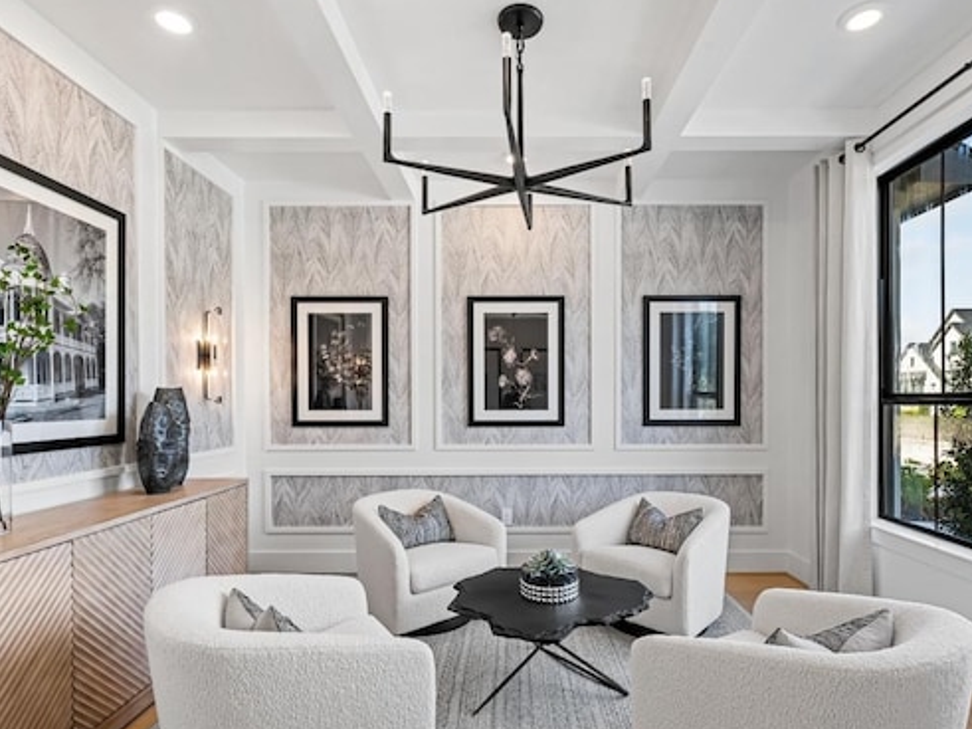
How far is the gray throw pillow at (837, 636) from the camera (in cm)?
192.0
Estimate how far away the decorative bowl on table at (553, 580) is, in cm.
276.6
